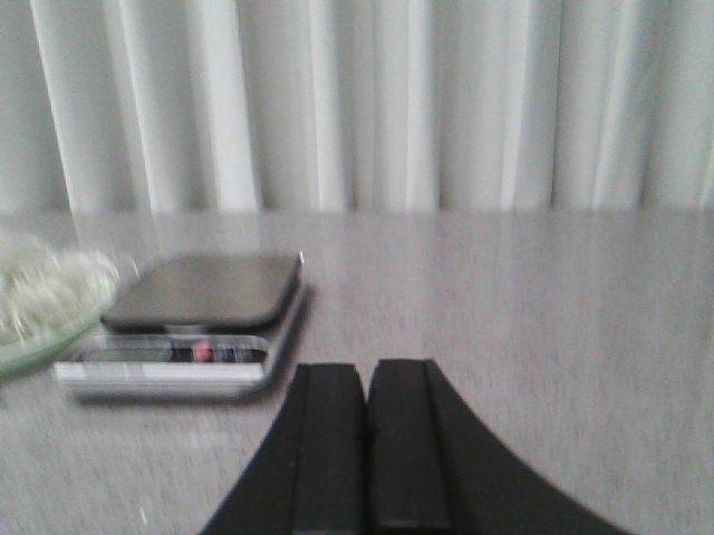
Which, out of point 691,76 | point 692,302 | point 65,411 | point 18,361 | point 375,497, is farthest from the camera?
point 691,76

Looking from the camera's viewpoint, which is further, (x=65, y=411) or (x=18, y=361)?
(x=18, y=361)

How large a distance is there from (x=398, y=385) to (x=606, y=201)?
2.543ft

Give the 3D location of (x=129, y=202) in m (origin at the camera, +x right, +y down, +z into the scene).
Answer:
(-0.355, -0.083, 0.877)

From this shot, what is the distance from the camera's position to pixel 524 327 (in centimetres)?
45.4

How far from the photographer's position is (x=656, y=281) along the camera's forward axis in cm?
53.6

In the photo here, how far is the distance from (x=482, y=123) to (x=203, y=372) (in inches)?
22.17

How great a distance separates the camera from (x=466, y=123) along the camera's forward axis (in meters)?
0.776

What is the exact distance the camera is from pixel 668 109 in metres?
0.744

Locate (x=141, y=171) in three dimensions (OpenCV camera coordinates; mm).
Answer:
(-327, -129, 852)

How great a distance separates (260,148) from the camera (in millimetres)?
820

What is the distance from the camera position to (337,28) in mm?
743

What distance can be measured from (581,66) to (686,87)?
14.0 centimetres

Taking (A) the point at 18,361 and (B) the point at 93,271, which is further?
(B) the point at 93,271

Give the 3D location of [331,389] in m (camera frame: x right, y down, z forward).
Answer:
(-0.004, 0.023, 0.096)

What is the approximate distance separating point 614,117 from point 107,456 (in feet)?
2.327

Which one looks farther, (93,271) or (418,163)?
(418,163)

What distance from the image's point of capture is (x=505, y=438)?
0.324 meters

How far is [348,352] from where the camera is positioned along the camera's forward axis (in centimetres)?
42.1

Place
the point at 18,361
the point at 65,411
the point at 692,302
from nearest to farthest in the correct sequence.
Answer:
the point at 65,411 < the point at 18,361 < the point at 692,302

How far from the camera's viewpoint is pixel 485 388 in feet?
1.222

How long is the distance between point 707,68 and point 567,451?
63.3 centimetres

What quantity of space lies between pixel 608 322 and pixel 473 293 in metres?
0.117
